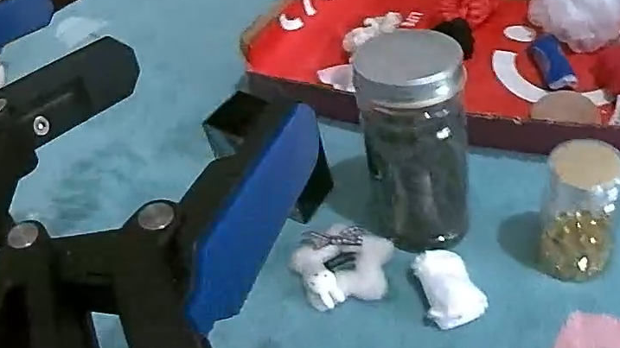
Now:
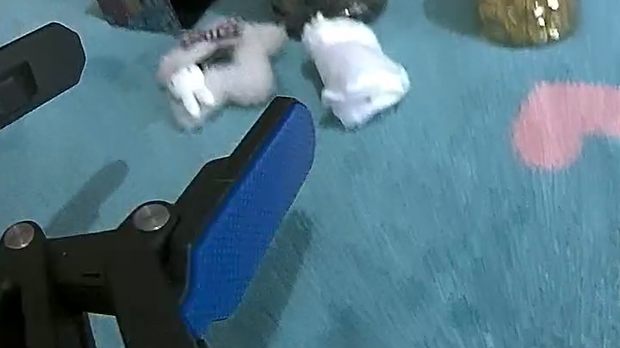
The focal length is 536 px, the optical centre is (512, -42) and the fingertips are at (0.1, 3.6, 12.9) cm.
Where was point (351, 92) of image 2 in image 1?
[450, 313]
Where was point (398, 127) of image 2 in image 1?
[477, 332]
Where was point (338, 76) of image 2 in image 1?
[441, 301]
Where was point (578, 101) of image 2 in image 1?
[598, 328]
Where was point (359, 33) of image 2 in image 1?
[454, 265]
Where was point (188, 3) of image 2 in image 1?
[307, 197]
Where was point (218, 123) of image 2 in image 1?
[342, 309]
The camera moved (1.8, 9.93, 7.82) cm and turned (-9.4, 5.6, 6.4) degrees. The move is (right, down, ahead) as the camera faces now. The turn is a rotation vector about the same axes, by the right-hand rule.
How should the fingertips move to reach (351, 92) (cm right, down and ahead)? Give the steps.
In image 1: (450, 313)
Lens distortion: too large to triangulate
Estimated depth: about 17.1 cm
Right of the camera: about -5.4 cm
Down from the camera: about 4.5 cm
From the fingertips = (right, down, depth) - fingertips = (-5.4, 4.5, 17.1) - (0.1, 3.6, 12.9) = (-5.5, 0.9, 4.2) cm
Between the fingers? no
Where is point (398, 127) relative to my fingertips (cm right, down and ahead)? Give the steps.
In image 1: (477, 332)
Lens distortion: too large to triangulate
Estimated depth: about 17.7 cm
Right of the camera: about -4.0 cm
Down from the camera: about 5.9 cm
From the fingertips = (right, down, depth) - fingertips = (-4.0, 5.9, 17.7) - (0.1, 3.6, 12.9) = (-4.1, 2.3, 4.8) cm
Between the fingers? no
